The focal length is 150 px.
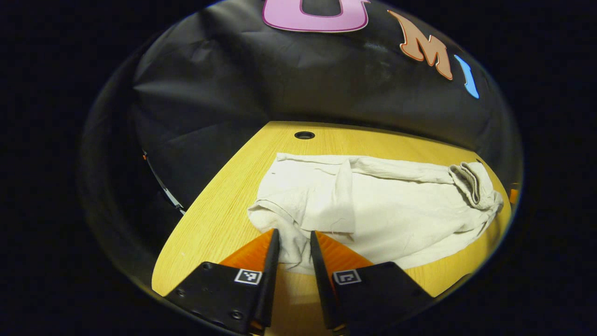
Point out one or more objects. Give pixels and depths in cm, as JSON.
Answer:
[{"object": "yellow wooden table", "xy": [219, 210], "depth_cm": 16.8}]

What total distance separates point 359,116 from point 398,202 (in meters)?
0.348

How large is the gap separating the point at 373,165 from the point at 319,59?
1.037 feet

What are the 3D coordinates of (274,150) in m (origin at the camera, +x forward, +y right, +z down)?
(0.301, -0.048, -0.048)

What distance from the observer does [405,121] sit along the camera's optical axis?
1.254 ft

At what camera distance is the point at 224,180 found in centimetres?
22.0

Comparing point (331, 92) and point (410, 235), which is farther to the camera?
point (331, 92)

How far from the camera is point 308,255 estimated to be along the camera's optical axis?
114mm

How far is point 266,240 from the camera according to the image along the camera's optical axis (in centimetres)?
11.5

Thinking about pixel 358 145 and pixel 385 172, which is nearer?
pixel 385 172

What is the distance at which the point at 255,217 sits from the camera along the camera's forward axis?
15.0 cm

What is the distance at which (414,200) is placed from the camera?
157 mm

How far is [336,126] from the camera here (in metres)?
0.445

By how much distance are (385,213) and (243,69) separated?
1.521ft

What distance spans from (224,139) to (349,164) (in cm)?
40.8

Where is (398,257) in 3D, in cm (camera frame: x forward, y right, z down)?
(9.7, 9.8, 9.5)

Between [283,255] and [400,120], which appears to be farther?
[400,120]

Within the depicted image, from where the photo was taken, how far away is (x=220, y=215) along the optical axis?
0.161m
